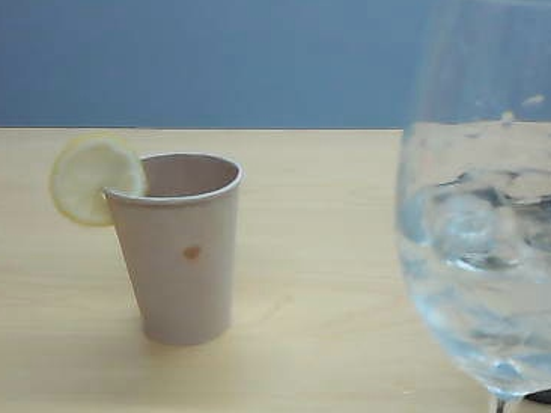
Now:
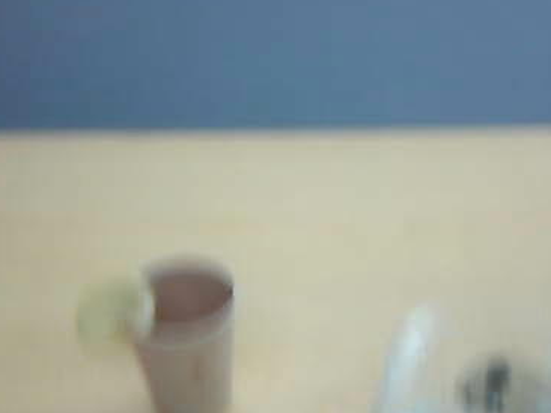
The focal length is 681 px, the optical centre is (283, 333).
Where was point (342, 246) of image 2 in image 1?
[355, 202]
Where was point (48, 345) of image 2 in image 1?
[32, 278]
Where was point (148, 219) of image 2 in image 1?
hidden
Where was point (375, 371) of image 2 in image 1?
[394, 298]
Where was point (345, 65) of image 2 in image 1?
[356, 51]
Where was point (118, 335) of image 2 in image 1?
[105, 213]
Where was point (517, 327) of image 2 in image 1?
out of view
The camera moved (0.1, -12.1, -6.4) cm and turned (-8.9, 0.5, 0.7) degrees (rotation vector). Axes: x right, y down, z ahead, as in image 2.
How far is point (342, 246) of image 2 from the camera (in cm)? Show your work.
In image 1: (355, 202)
Lens distortion: small
Without the rotation = (355, 202) rotated by (8.9, -0.5, -0.7) degrees = (350, 87)
Parallax in y = 87 - 246 = -159 px
Pixels from centre = 87 - 333 = -246 px
Depth = (focal length * move down - pixels from centre * move ahead) / parallax = (681 * (-12.1) - (-246) * (-6.4)) / (-159) = (-8240.1 - 1574.4) / (-159) = -9814.5 / (-159) = 61.7 cm
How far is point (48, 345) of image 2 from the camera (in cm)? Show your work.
In image 1: (32, 278)
Lens distortion: small
Without the rotation = (32, 278) rotated by (8.9, -0.5, -0.7) degrees = (18, 172)
Parallax in y = 172 - 345 = -173 px
Pixels from centre = 172 - 333 = -161 px
Depth = (focal length * move down - pixels from centre * move ahead) / parallax = (681 * (-12.1) - (-161) * (-6.4)) / (-173) = (-8240.1 - 1030.4) / (-173) = -9270.5 / (-173) = 53.6 cm
